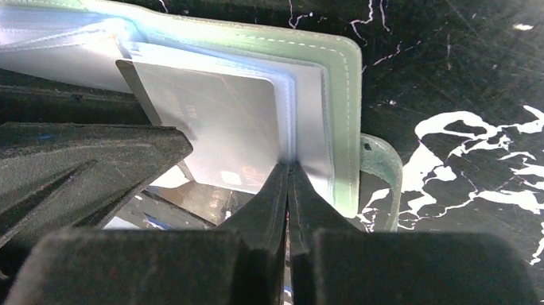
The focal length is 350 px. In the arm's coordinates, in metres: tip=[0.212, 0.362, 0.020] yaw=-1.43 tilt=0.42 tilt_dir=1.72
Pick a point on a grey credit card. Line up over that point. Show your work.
Grey credit card: pixel (218, 106)
Spot straight below the gripper: (292, 160)
Gap right in the image ≈ -0.024 m
Gap up in the image ≈ 0.036 m
Image right, in the arm's axes = (cos(yaw), sin(yaw)) = (cos(-1.43), sin(-1.43)) = (0.140, -0.990)
Image up, in the arm's axes = (-sin(yaw), cos(yaw)) = (0.990, 0.140)
Move = gap right * image right + gap up * image up = -0.024 * (0.140, -0.990) + 0.036 * (0.990, 0.140) = (0.032, 0.029) m
New position = tip + move = (0.212, 0.362) + (0.032, 0.029) = (0.244, 0.391) m
Distance to move = sqrt(0.032^2 + 0.029^2) = 0.043 m
Lined up before moving (within 0.02 m)? 0.043 >= 0.02, so no
